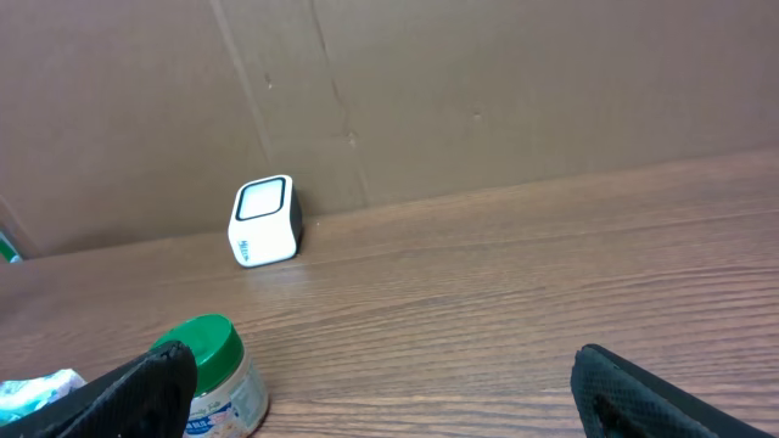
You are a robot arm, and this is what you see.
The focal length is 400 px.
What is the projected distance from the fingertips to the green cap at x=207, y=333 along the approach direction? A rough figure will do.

158 millimeters

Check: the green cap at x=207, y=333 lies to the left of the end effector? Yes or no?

Yes

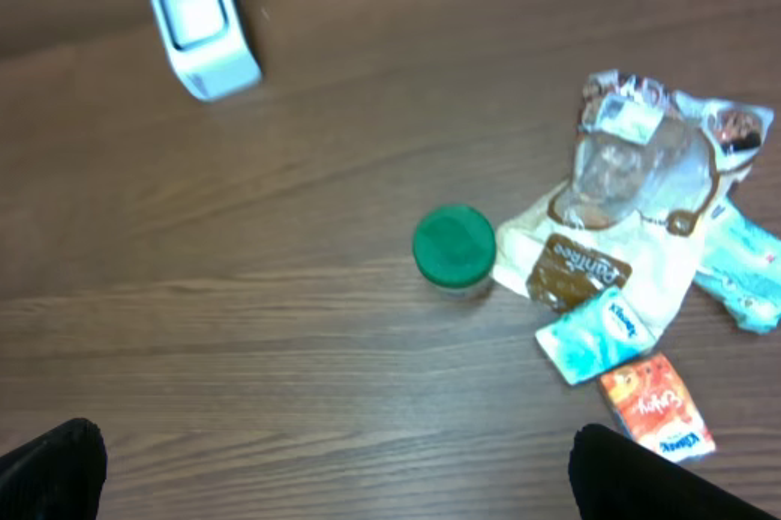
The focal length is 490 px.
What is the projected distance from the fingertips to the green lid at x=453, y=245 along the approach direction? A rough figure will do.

284 millimeters

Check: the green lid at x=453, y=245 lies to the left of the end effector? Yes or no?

No

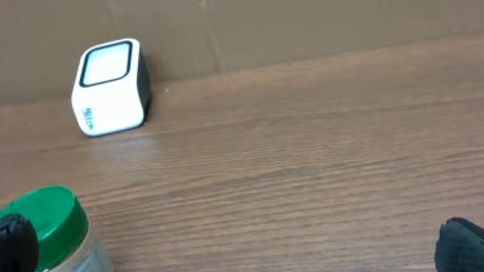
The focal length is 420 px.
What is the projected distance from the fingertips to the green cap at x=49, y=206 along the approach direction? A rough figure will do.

158 millimeters

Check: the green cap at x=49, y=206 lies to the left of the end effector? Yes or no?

Yes

